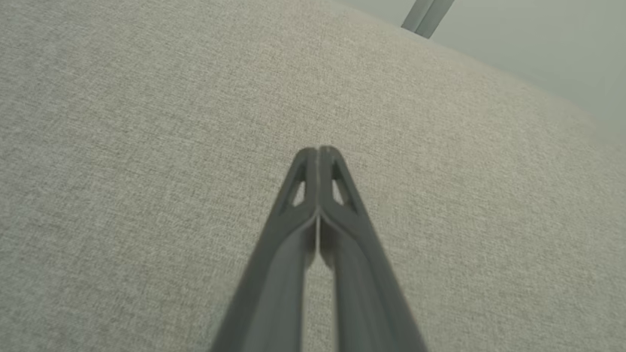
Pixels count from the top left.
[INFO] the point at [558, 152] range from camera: 32 centimeters
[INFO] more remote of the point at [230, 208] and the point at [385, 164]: the point at [385, 164]
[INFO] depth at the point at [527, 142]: 31 centimeters
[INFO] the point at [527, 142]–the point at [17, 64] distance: 37 centimeters
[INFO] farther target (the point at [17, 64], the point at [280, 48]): the point at [280, 48]
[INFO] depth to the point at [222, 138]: 20 centimeters
